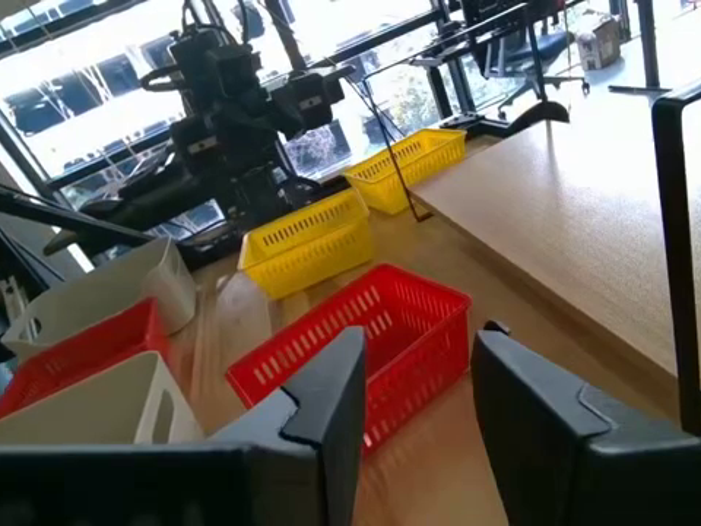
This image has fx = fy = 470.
Is it the spot at (x=251, y=328) or the spot at (x=494, y=409) that's closer to the camera?

the spot at (x=494, y=409)

When you look at this picture and think about how far things are from the camera, which would you say is nearer, the spot at (x=672, y=341) or the spot at (x=422, y=177)?

the spot at (x=672, y=341)

Please report the distance between the lens and the spot at (x=18, y=46).

2947 millimeters

Find the depth of the spot at (x=643, y=386).

272 millimeters

Checking: how far is the spot at (x=320, y=320) from my camera right now?

371 millimeters

